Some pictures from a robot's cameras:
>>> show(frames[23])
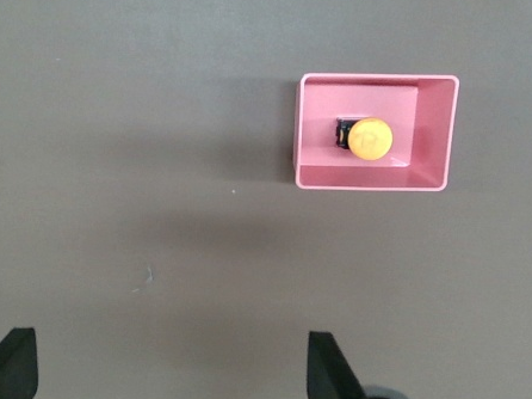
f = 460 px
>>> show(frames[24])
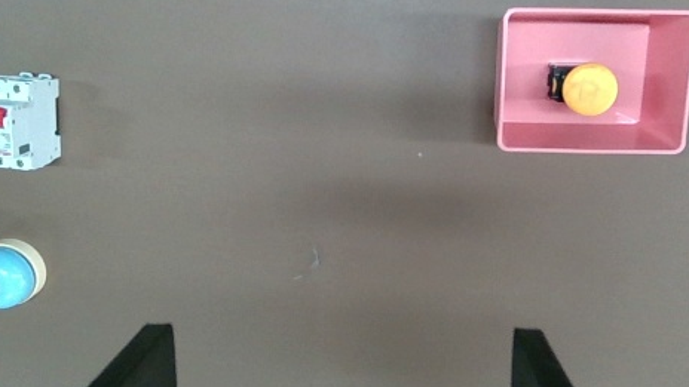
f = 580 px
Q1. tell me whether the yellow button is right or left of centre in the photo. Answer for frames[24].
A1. right

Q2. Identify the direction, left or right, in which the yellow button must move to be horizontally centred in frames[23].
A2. left

